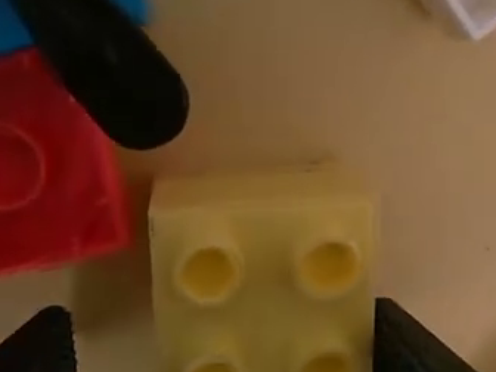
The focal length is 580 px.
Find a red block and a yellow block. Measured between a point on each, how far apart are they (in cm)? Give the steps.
Red block: at (14, 195), depth: about 8.7 cm
Yellow block: at (266, 315), depth: about 8.3 cm
Difference in the image plane: about 4.1 cm
Depth difference = 8.7 - 8.3 = 0.4 cm
Straight-line distance = sqrt(difference in the image plane^2 + depth difference^2) = sqrt(4.1^2 + 0.4^2) = 4.1 cm
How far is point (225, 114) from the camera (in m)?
0.098
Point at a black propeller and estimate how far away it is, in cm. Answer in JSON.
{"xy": [87, 39], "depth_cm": 7.0}
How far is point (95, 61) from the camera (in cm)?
7.1
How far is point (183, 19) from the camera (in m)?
0.095
